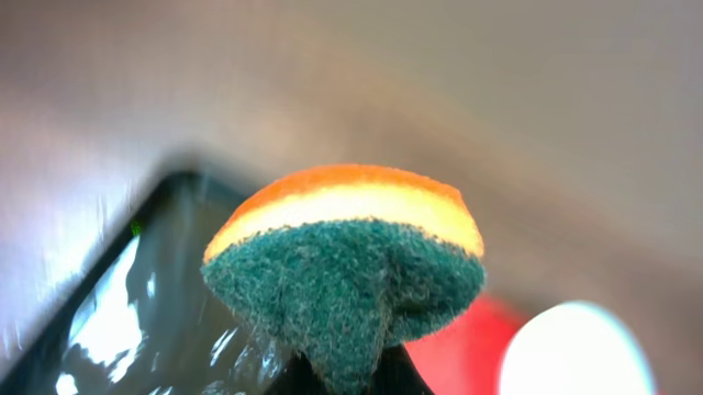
### Find the distance between the spot at (143, 377) and the camera. Tell me briefly.
Roughly 0.267 m.

### How far from the camera would you say the spot at (121, 363) is? Tell me briefly.
0.266 m, roughly.

### The spot at (232, 83) — depth? Tell me briefly.
I'd say 0.404 m.

### how far away is the spot at (143, 377) from the spot at (144, 354)
Tell me briefly.
Roughly 0.016 m in a straight line.

### the spot at (525, 263) vs the spot at (144, 354), which is further away
Tell me briefly.
That would be the spot at (525, 263).

### How distant is the spot at (332, 66) from the spot at (233, 83)? Tell me briefly.
I get 0.134 m.

### In this photo, does the spot at (332, 66) lie less than 0.3 m from the point the shot was taken from? (yes/no)
No

### What's the depth to the spot at (233, 83)? Tell me briefly.
The spot at (233, 83) sits about 0.405 m away.

